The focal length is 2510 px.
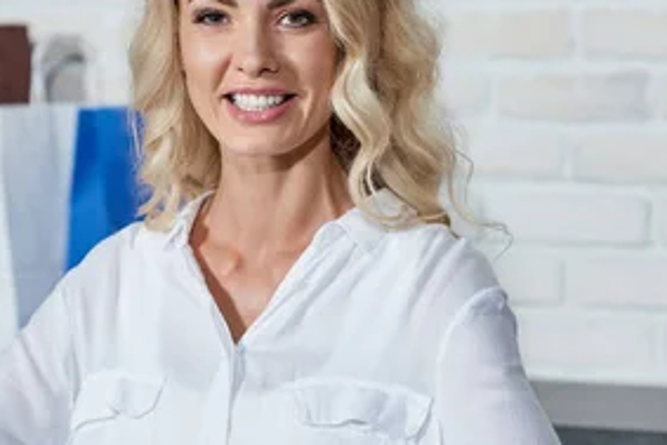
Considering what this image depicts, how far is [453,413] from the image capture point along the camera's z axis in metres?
2.48

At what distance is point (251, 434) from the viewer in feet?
8.49

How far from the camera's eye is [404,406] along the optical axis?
2.57 m

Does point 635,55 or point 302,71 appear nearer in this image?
point 302,71

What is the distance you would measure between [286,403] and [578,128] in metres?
1.07

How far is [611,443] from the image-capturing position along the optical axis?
10.0 ft

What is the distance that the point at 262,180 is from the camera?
2.71 m

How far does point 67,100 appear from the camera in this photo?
386 cm

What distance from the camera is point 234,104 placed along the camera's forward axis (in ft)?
8.76

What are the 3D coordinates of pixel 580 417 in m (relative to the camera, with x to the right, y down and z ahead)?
(0.31, 0.25, 3.16)

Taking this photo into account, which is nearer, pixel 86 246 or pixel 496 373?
pixel 496 373

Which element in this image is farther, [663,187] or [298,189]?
[663,187]

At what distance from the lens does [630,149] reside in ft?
11.5

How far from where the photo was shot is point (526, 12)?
355cm

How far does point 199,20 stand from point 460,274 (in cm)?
41

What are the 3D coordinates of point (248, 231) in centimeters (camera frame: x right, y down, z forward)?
(-9, 1, 272)

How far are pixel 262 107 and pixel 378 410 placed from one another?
35 centimetres

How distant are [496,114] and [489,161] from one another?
7 centimetres

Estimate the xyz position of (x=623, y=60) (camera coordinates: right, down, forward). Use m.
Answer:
(0.40, -0.23, 3.50)

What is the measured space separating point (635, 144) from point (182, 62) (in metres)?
0.93

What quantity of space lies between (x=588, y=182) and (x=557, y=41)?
0.20m
